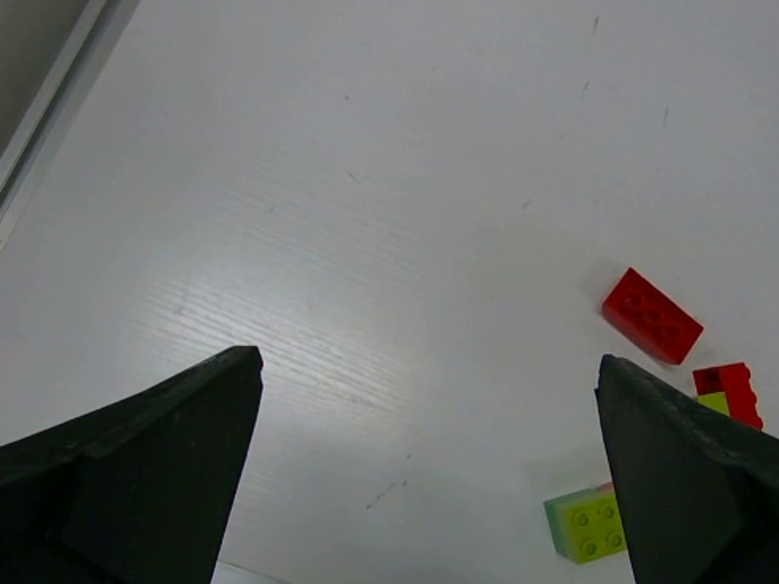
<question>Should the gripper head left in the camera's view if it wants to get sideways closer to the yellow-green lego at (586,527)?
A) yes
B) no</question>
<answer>B)</answer>
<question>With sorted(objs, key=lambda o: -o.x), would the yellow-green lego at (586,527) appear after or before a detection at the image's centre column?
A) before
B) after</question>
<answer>A)</answer>
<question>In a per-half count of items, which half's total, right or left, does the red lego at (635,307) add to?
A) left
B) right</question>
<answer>B)</answer>
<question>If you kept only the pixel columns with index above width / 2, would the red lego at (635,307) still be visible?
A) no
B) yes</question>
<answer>B)</answer>
